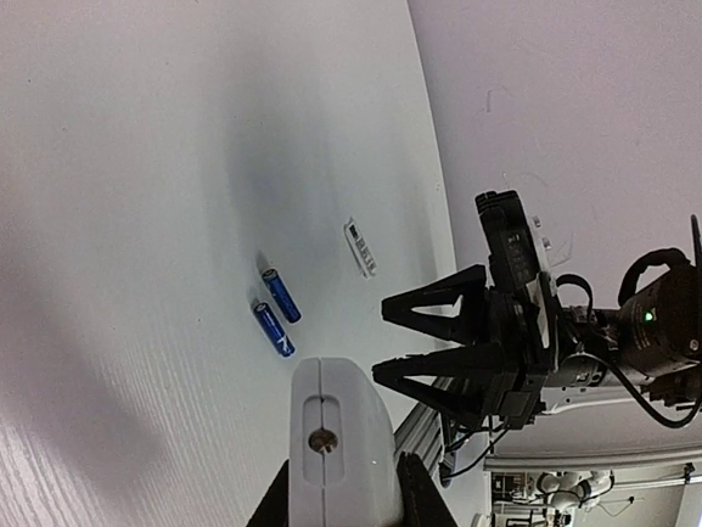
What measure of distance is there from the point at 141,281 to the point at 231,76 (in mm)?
161

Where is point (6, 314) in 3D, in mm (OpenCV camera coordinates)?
(-140, 21, 128)

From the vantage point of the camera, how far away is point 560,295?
69.8 centimetres

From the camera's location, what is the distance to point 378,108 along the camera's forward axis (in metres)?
0.506

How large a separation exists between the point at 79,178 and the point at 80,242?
31 millimetres

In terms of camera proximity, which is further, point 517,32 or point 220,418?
point 517,32

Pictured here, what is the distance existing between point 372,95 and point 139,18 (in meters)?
0.342

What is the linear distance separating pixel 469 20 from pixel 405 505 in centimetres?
85.1

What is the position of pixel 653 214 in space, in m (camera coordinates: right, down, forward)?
(0.551, -0.088, 0.614)

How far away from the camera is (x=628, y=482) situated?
2.246m

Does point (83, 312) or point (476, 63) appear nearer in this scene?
point (83, 312)

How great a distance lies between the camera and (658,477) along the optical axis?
6.868 ft

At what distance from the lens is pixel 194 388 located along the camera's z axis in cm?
21.4

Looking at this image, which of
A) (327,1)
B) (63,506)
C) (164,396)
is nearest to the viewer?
(63,506)

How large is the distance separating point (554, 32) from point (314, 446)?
32.70 inches

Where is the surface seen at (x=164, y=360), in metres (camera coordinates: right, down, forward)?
(-0.098, 0.051, 0.200)

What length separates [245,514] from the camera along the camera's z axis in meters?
0.230

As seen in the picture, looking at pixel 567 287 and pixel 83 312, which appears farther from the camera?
pixel 567 287

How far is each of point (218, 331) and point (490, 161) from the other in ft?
2.124

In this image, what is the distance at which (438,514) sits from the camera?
0.221 ft

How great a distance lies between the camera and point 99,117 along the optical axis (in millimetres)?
173

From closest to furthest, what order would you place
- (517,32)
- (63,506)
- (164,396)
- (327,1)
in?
(63,506), (164,396), (327,1), (517,32)

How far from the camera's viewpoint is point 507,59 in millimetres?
686
